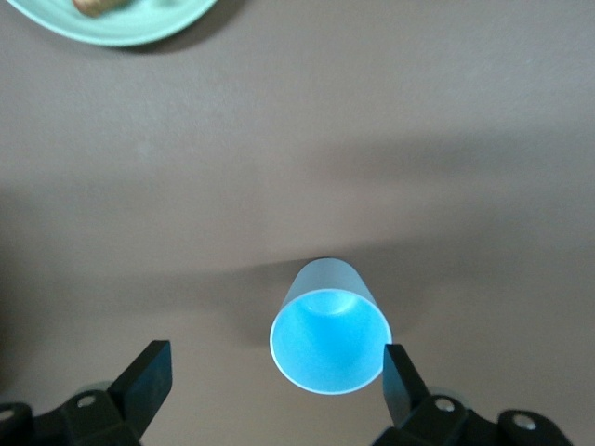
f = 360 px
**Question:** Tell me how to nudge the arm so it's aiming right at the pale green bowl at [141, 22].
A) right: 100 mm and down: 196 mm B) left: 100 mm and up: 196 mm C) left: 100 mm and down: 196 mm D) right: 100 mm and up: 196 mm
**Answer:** B)

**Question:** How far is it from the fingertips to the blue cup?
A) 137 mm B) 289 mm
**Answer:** A)

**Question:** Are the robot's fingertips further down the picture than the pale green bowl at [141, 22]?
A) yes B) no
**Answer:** A)

